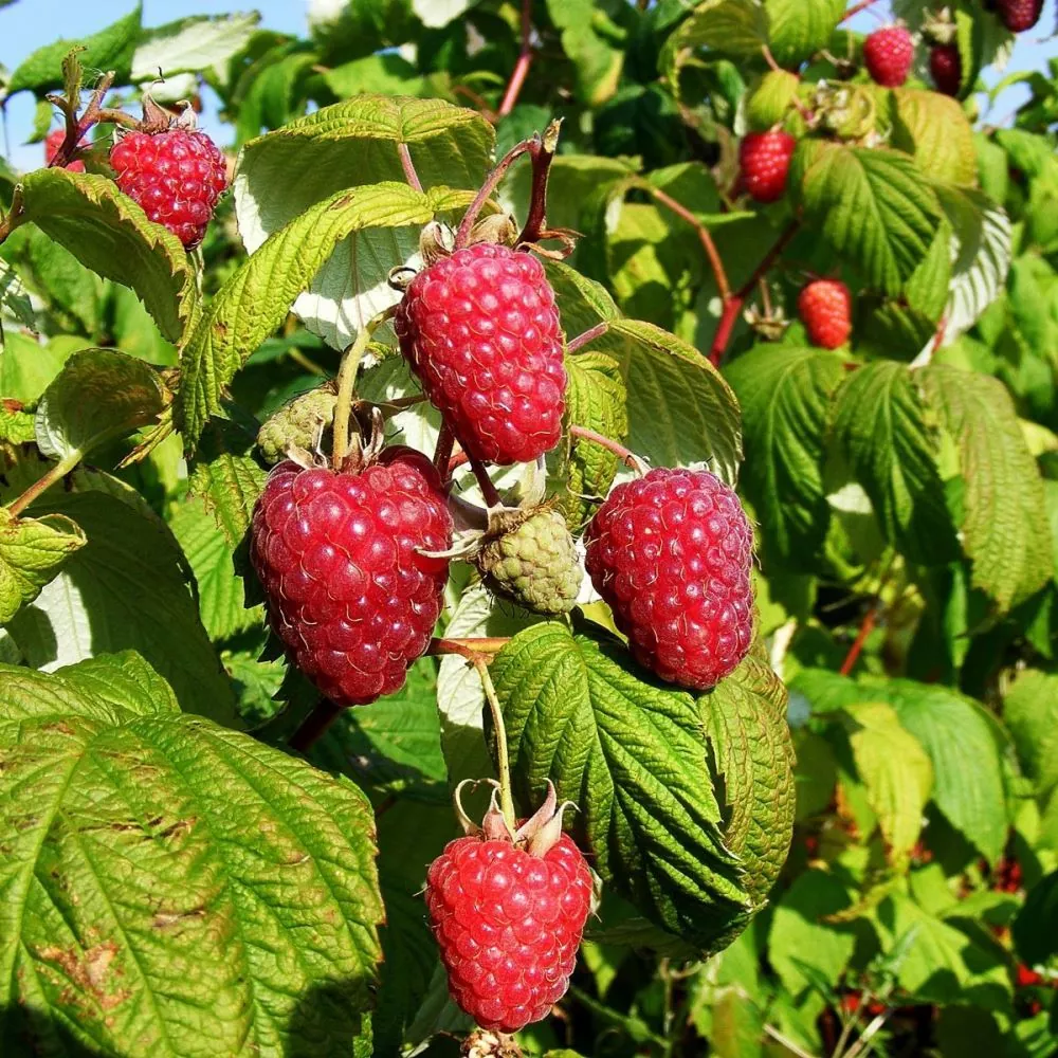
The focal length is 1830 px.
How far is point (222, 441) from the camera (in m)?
0.216
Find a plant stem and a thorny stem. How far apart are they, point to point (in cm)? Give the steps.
Plant stem: at (500, 747), depth ≈ 19.4 cm
Thorny stem: at (350, 385), depth ≈ 18.7 cm
Gap in the image plane ≈ 4.1 cm
Depth gap = 19.4 - 18.7 = 0.7 cm
Total distance = √(gap in the image plane² + depth gap²) = √(4.1² + 0.7²) = 4.2 cm
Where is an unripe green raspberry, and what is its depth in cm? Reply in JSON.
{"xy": [532, 562], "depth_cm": 19.2}
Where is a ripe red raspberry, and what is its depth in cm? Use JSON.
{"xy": [353, 568], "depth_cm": 18.7}
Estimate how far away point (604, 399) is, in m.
0.218
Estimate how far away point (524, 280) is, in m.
0.188
